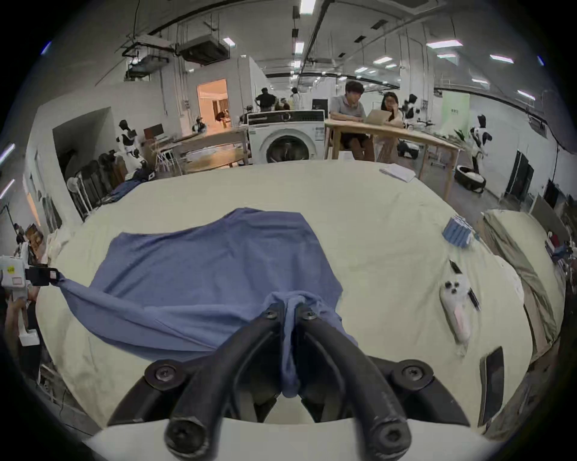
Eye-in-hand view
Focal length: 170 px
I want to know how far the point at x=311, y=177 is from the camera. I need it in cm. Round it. Its depth is about 66 centimetres.
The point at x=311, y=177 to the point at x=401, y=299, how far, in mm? I'd say 549 millimetres.
